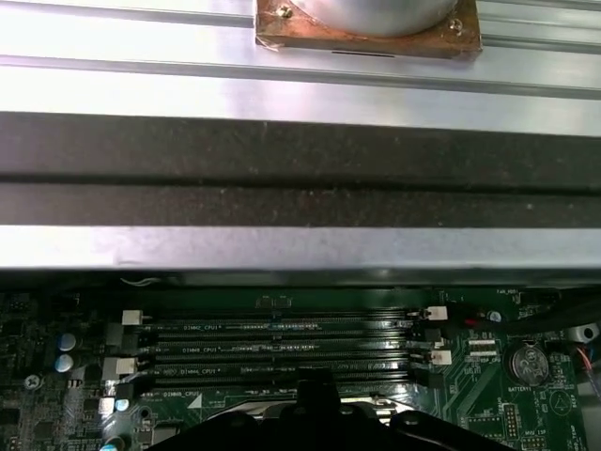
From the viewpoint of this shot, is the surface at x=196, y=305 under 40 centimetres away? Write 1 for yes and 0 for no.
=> 1
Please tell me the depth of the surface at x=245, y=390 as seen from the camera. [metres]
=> 0.176 metres
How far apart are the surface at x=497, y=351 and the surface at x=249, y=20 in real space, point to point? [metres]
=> 0.253 metres
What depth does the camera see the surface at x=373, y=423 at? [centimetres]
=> 9.8 centimetres
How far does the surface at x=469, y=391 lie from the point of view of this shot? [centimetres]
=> 18.9 centimetres
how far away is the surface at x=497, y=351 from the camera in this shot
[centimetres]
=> 19.5 centimetres
